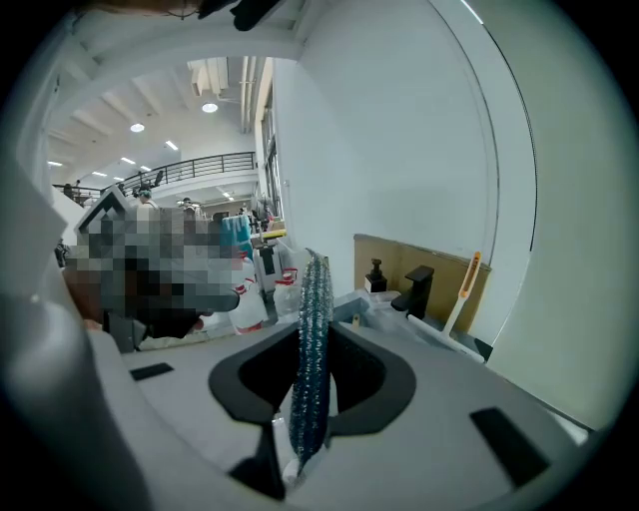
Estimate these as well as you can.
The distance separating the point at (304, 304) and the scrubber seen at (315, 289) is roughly 0.5 inches.
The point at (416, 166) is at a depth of 16.4 inches.
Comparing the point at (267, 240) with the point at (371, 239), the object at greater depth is the point at (267, 240).
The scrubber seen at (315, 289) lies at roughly 4.1 inches from the camera.
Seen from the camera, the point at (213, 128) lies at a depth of 172.6 inches.
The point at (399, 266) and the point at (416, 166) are 14.7 inches apart.
